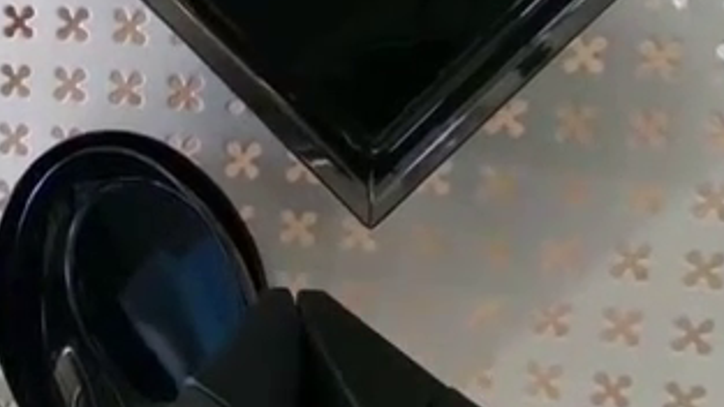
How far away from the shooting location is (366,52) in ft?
0.388

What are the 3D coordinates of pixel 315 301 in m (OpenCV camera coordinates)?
(-0.007, 0.013, 0.102)

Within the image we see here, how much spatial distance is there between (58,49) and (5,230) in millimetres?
35

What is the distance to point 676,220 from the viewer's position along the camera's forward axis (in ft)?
0.428

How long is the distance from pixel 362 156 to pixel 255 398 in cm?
5.1

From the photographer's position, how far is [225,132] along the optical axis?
134mm

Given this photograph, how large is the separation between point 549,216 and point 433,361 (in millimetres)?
32

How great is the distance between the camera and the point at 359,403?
0.073m

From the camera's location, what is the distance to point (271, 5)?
0.117m

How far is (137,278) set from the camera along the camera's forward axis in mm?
132

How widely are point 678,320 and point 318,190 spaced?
0.207ft

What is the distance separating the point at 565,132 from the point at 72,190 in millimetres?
86

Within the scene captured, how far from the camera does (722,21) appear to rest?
12.6 centimetres

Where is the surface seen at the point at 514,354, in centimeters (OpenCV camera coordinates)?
(2.5, 2.6, 13.4)

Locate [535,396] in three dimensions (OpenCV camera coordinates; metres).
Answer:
(0.029, 0.033, 0.135)

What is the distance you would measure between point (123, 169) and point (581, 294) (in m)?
0.082

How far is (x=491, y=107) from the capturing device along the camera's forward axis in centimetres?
11.2

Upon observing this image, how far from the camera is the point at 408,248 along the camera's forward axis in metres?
0.133
